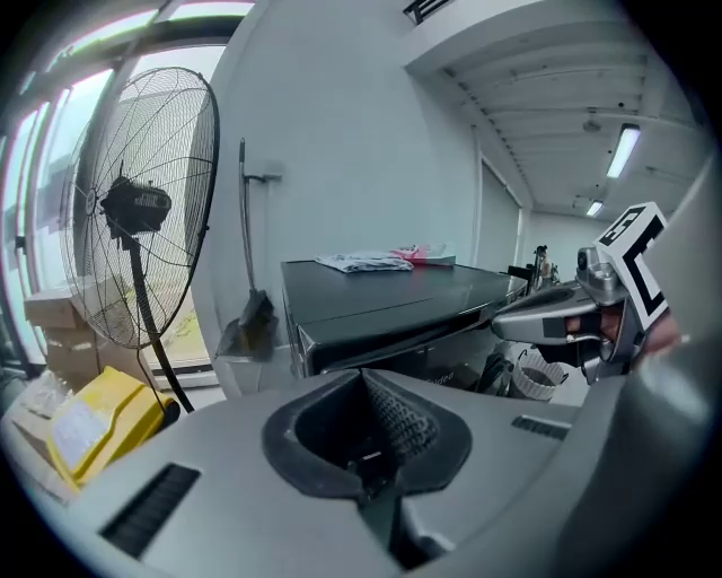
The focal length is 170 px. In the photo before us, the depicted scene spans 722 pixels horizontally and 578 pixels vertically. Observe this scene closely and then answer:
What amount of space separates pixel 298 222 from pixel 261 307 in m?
0.422

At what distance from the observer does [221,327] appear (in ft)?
2.166

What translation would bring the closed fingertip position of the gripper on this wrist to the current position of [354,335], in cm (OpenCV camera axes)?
(-1.2, -1.3, 2.5)

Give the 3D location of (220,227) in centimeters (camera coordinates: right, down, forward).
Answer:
(-58.3, -24.6, 57.8)

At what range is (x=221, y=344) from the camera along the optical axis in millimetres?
564

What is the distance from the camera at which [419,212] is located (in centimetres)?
117.7

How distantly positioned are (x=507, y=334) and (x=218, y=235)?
35.49 inches

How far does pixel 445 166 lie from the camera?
49.17 inches

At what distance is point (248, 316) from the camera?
0.545 meters

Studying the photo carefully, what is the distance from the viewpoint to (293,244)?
77.3 centimetres

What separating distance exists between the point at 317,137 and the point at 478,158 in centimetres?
202.4

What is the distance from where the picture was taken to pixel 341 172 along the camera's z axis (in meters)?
0.802

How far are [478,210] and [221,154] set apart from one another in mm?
2367

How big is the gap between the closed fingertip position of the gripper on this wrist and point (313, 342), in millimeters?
48

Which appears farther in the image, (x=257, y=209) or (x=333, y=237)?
(x=333, y=237)

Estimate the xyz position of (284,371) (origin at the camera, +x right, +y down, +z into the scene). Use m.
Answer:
(-0.315, 0.361, 0.640)

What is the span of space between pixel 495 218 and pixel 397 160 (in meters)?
2.570

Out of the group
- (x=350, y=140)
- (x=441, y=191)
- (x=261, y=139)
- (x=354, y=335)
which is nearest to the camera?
(x=354, y=335)

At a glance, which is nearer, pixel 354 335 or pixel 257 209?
pixel 354 335

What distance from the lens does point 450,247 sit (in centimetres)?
52.9

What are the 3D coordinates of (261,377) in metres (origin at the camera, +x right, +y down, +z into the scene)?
(-0.397, 0.368, 0.583)

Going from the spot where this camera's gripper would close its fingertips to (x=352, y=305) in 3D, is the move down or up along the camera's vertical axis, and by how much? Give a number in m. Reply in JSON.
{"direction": "up", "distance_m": 0.032}

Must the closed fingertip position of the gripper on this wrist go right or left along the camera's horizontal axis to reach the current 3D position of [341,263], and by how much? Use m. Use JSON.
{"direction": "left", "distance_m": 0.052}

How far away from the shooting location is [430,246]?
55.5 cm

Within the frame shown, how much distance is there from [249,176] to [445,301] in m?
0.825

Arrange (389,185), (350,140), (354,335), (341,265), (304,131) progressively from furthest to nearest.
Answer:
(389,185), (350,140), (304,131), (341,265), (354,335)
